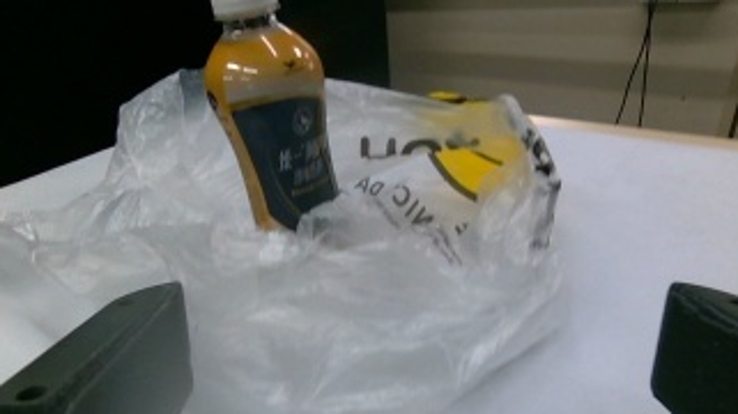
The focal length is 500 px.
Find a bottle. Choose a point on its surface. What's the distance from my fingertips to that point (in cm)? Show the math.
Where the fingertips would meet: pixel (413, 297), depth ≈ 11.2 cm
Bottle: pixel (265, 70), depth ≈ 22.9 cm
Forward = object depth − fingertip depth = 22.9 − 11.2 = 11.7 cm
Right of the fingertips ≈ -5.9 cm
Down from the fingertips ≈ -9.8 cm
Distance = √(forward² + right² + down²) = √(11.7² + (-5.9)² + (-9.8)²) = 16.4 cm
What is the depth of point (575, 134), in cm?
43.3
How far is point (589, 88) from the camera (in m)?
1.459
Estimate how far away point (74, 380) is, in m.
0.063
